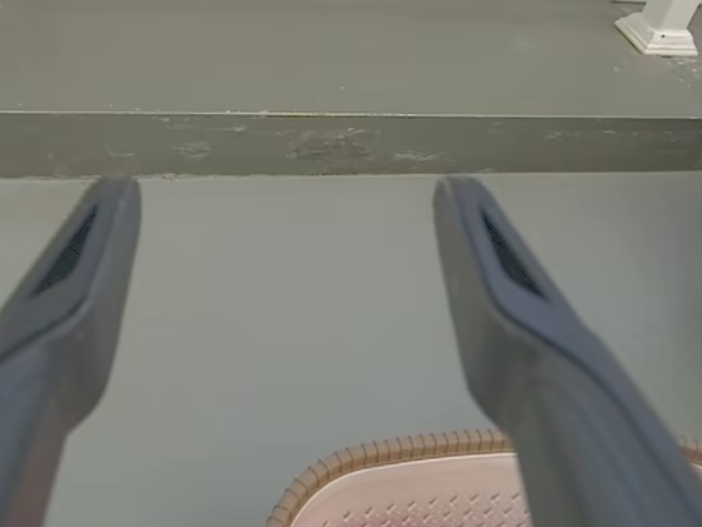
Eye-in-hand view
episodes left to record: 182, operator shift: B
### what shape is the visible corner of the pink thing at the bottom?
rounded

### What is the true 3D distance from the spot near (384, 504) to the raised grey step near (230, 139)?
~37.1 cm

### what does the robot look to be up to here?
possibly reaching toward the pink item

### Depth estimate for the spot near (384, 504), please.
~40.9 cm

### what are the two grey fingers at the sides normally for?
gripping and holding objects

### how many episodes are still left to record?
There are 182 episodes left to record.

